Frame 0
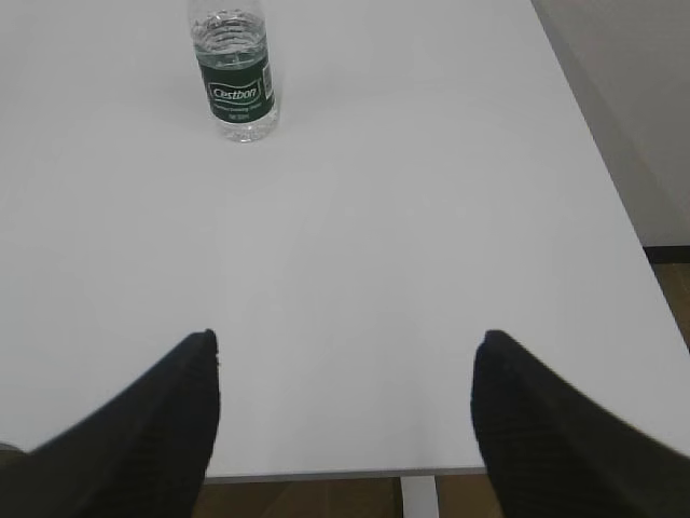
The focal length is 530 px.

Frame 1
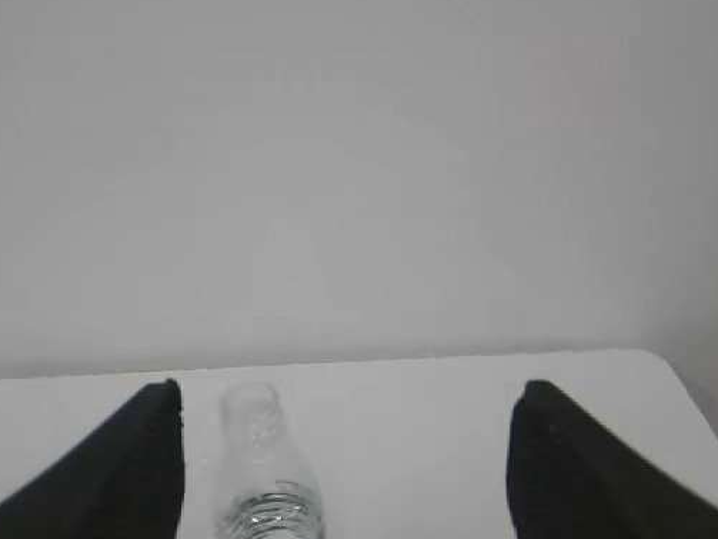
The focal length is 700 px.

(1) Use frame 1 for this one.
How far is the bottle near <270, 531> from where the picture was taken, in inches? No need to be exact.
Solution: 14 inches
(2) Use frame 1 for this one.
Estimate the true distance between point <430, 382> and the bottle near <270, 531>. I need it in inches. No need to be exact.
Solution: 11 inches
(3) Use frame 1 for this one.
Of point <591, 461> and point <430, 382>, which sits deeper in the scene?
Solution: Point <430, 382>
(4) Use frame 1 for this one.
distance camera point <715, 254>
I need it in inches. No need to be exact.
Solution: 24 inches
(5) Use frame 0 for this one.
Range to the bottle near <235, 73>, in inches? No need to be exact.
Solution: 16 inches
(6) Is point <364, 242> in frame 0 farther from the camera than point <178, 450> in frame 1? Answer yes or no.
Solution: Yes
